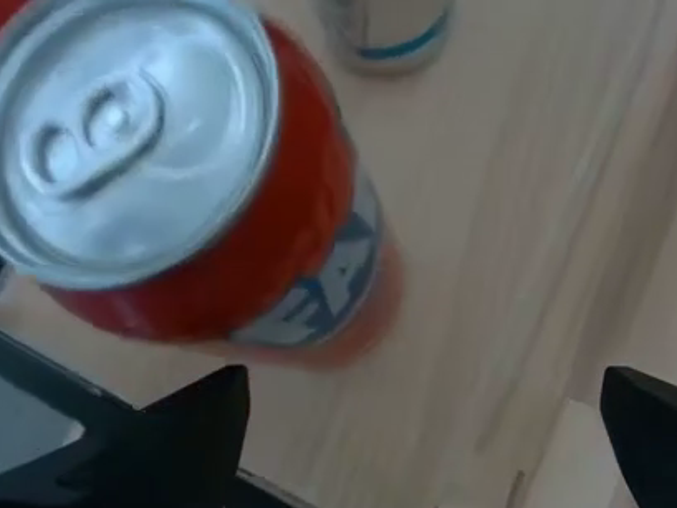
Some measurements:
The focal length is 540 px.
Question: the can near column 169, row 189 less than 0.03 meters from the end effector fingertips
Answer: nope

